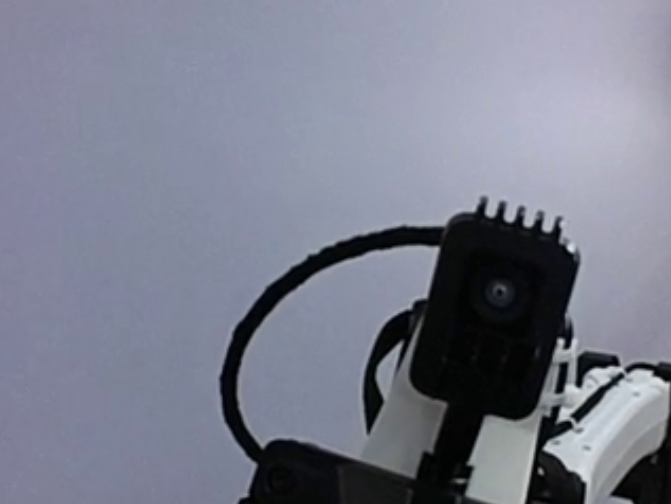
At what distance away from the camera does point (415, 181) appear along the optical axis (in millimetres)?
715

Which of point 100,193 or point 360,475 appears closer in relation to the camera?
point 360,475

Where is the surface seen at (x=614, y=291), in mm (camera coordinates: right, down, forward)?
(279, 40, 687)

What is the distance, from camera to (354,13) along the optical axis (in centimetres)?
73.5

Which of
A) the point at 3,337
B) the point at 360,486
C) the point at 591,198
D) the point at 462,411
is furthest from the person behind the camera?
the point at 3,337

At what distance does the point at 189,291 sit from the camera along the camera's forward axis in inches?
28.69

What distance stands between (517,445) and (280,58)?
1.994 feet

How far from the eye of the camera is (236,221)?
28.72 inches

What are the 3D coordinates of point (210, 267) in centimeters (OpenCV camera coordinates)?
(-12.7, 1.6, 72.9)

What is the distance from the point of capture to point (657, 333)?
67.9 cm

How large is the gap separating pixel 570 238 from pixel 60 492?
604 mm

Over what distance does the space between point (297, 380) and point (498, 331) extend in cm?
54.4

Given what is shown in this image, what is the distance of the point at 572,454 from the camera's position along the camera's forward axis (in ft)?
1.202

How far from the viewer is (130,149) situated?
0.747m

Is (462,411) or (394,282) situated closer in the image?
(462,411)

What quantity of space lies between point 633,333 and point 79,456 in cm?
59.4

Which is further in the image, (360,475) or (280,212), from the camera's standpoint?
(280,212)

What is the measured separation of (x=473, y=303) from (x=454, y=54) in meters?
0.589

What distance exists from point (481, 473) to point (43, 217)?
0.670 meters

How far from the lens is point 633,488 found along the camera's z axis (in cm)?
48.4

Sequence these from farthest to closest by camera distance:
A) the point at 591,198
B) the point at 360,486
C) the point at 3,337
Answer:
1. the point at 3,337
2. the point at 591,198
3. the point at 360,486

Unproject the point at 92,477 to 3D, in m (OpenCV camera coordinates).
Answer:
(-0.263, 0.242, 0.723)

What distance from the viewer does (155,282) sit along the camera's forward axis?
0.733 meters
